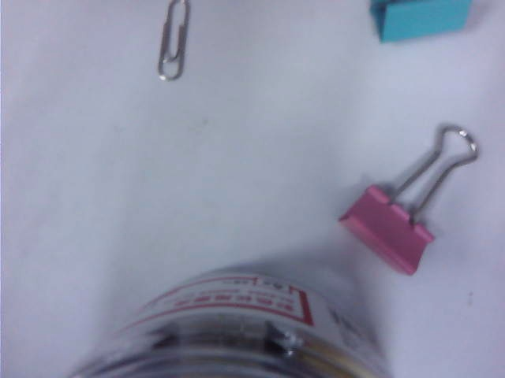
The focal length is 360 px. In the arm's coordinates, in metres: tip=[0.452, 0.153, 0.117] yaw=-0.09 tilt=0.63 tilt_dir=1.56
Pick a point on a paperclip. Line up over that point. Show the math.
Paperclip: pixel (176, 58)
Where the gripper would land: (223, 327)
Error right in the image: about -0.022 m
Error up in the image: about 0.083 m
Image right, in the arm's axes = (cos(yaw), sin(yaw)) = (cos(-0.09), sin(-0.09)) = (0.996, -0.090)
Image up, in the arm's axes = (-sin(yaw), cos(yaw)) = (0.090, 0.996)
Move = error right * image right + error up * image up = -0.022 * (0.996, -0.090) + 0.083 * (0.090, 0.996) = (-0.014, 0.085) m
Target = tip + move = (0.452, 0.153) + (-0.014, 0.085) = (0.438, 0.238) m
Length of the move = sqrt((-0.014)^2 + 0.085^2) = 0.086 m
Lined up before the move (within 0.02 m)? 0.086 >= 0.02, so no
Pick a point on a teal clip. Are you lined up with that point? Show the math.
Teal clip: pixel (400, 19)
Where the gripper would land: (223, 327)
Error right in the image: about 0.050 m
Error up in the image: about 0.090 m
Image right, in the arm's axes = (cos(yaw), sin(yaw)) = (cos(-0.09), sin(-0.09)) = (0.996, -0.090)
Image up, in the arm's axes = (-sin(yaw), cos(yaw)) = (0.090, 0.996)
Move = error right * image right + error up * image up = 0.050 * (0.996, -0.090) + 0.090 * (0.090, 0.996) = (0.058, 0.085) m
Target = tip + move = (0.452, 0.153) + (0.058, 0.085) = (0.510, 0.238) m
Length of the move = sqrt(0.058^2 + 0.085^2) = 0.103 m
Lined up (within 0.02 m)? 0.103 >= 0.02, so no
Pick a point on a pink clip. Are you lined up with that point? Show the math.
Pink clip: pixel (391, 231)
Where the gripper would land: (223, 327)
Error right in the image: about 0.050 m
Error up in the image: about 0.026 m
Image right, in the arm's axes = (cos(yaw), sin(yaw)) = (cos(-0.09), sin(-0.09)) = (0.996, -0.090)
Image up, in the arm's axes = (-sin(yaw), cos(yaw)) = (0.090, 0.996)
Move = error right * image right + error up * image up = 0.050 * (0.996, -0.090) + 0.026 * (0.090, 0.996) = (0.052, 0.021) m
Target = tip + move = (0.452, 0.153) + (0.052, 0.021) = (0.504, 0.174) m
Length of the move = sqrt(0.052^2 + 0.021^2) = 0.056 m
Lined up (within 0.02 m)? 0.056 >= 0.02, so no
